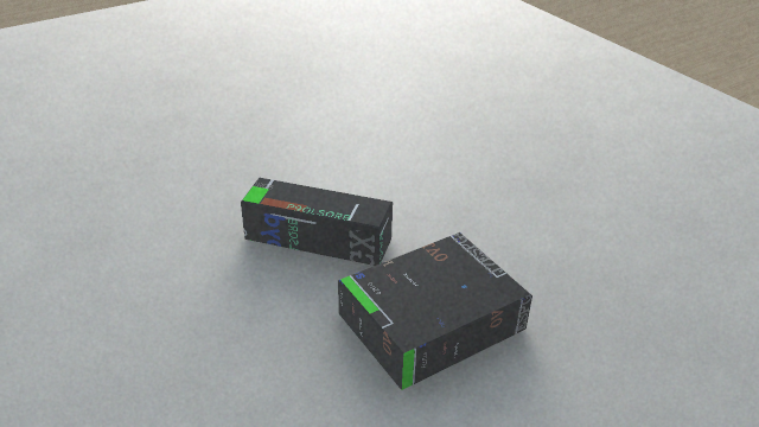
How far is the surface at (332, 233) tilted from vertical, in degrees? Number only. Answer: 0
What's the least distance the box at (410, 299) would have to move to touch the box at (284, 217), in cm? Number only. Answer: 2.1
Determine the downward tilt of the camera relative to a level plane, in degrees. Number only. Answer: 37
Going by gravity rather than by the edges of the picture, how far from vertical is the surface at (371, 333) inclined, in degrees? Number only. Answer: 0
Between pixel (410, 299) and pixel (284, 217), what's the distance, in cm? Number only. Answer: 9.6
